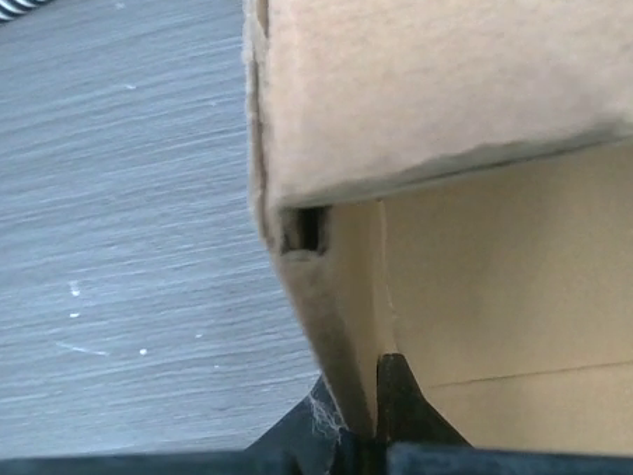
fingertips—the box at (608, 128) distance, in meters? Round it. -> Approx. 0.10 m
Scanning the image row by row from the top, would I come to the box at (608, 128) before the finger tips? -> Yes
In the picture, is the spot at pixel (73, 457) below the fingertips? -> Yes
